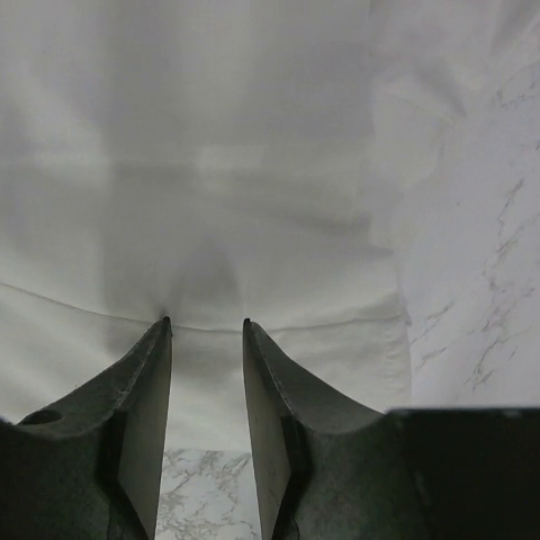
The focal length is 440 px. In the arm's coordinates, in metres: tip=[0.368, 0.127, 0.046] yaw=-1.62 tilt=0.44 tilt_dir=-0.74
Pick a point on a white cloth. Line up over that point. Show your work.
White cloth: pixel (80, 171)
Spot straight below the gripper: (188, 295)
Offset right in the picture ≈ -0.032 m
Offset up in the picture ≈ 0.049 m
Picture right, in the arm's axes = (cos(yaw), sin(yaw)) = (cos(-1.62), sin(-1.62)) = (-0.049, -0.999)
Picture up, in the arm's axes = (-sin(yaw), cos(yaw)) = (0.999, -0.049)
Move = offset right × picture right + offset up × picture up = -0.032 × (-0.049, -0.999) + 0.049 × (0.999, -0.049) = (0.051, 0.030) m
Target = tip + move = (0.368, 0.127) + (0.051, 0.030) = (0.419, 0.157) m
Length of the move = √(0.051² + 0.030²) = 0.059 m
Already lined up (within 0.02 m)? 0.059 ≥ 0.02, so no
